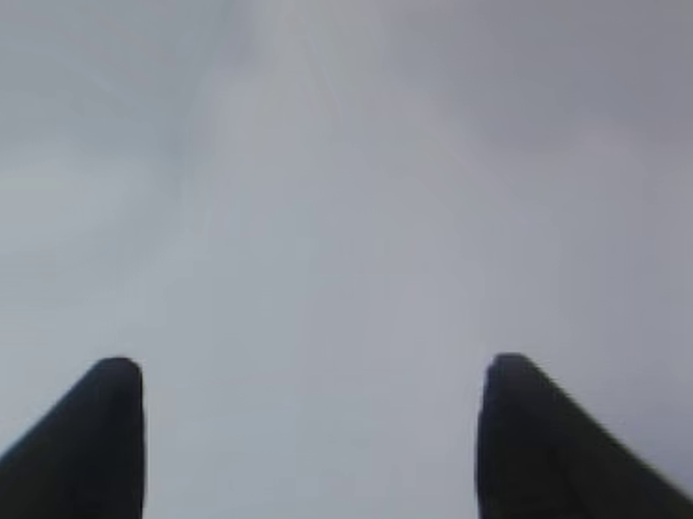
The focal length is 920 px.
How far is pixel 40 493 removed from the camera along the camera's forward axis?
0.09 meters

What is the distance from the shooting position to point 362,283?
24.8cm

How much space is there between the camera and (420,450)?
25.9 cm

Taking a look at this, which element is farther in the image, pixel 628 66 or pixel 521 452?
pixel 628 66

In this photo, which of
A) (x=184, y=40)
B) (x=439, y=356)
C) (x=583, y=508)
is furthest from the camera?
(x=439, y=356)

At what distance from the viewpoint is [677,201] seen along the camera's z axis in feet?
0.84

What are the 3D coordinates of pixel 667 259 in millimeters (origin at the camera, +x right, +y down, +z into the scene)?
(87, 0, 258)

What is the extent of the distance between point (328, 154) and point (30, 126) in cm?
7.7

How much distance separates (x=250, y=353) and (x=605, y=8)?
13.1 cm

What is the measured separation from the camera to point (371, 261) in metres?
0.25

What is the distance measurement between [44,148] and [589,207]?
14.5 centimetres

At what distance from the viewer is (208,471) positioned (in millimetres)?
252

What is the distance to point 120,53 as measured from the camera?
228mm

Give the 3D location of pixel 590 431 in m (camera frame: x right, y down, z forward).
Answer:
(0.025, 0.018, 0.100)

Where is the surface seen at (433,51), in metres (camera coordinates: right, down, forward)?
(0.023, -0.054, 0.238)

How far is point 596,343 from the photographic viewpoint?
10.25 inches

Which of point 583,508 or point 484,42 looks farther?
point 484,42

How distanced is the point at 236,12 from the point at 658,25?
0.11m

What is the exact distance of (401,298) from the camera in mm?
250

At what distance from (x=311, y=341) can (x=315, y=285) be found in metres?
0.01

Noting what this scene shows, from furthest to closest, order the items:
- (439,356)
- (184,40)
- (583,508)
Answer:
1. (439,356)
2. (184,40)
3. (583,508)
